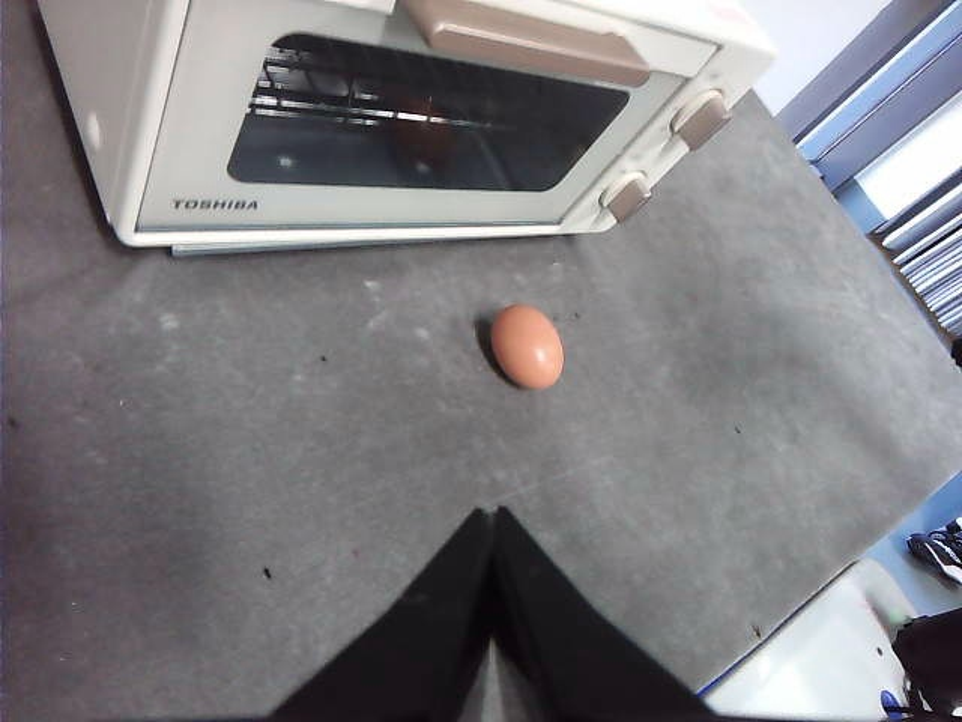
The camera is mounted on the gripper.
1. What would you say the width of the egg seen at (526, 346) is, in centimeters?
4.8
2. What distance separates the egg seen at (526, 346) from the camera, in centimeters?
43.9
